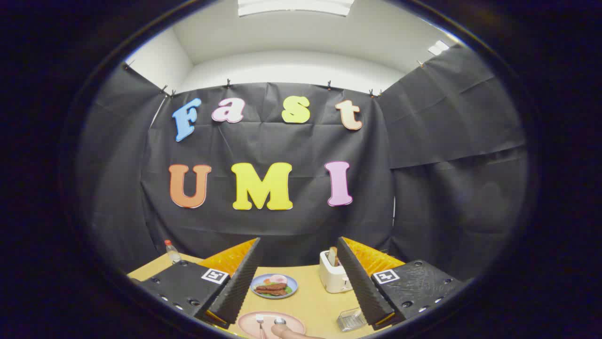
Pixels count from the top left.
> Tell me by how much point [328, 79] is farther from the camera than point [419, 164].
26.2 cm
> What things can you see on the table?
There is a plate of food, a pink plate with cutlery on it, a white toaster, a clear container and a bottle with a red cap.
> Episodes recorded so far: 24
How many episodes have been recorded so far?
So far, 24 episodes have been recorded.
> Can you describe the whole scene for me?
A light wooden-looking table is set with plates, food and a white toaster in front of black curtains. Big colourful letters on the curtain spell out "Fast UMI". Two dark gripper fingers with orange surfaces and black-and-white markers reach in from the sides.
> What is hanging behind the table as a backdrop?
Black fabric curtains.
